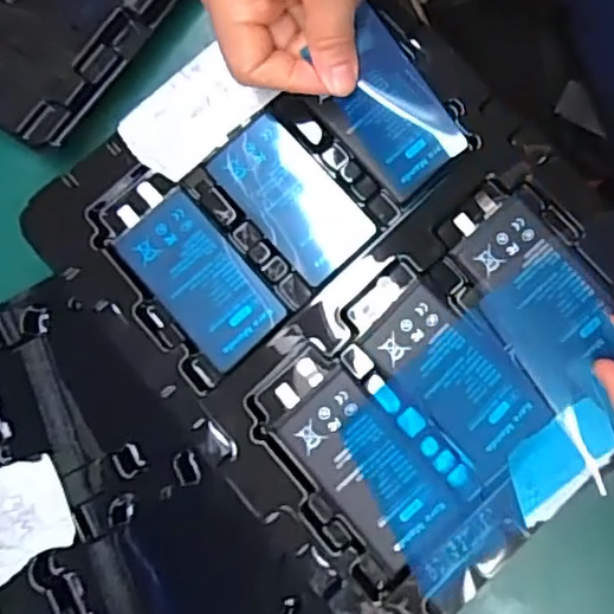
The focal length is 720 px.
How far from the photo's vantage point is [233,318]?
1.178 ft

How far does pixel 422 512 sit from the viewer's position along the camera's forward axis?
1.128 ft

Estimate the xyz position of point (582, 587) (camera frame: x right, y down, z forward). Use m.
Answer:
(0.129, 0.126, 0.347)

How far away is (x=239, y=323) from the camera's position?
359mm

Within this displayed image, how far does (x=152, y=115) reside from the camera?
0.360 m

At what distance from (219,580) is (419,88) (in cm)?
46.3

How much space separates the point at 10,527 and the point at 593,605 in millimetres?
272

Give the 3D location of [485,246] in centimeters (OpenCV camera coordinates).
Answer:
(8.7, -3.0, 34.0)

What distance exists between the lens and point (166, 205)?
1.201 ft

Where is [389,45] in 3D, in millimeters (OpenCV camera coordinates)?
(39, -124, 322)

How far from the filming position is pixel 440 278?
0.345m

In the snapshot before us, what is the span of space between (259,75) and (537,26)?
0.243 metres

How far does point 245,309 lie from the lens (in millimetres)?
358

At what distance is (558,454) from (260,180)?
190 millimetres

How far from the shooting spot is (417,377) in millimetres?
345

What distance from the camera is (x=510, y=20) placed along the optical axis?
46.2 cm
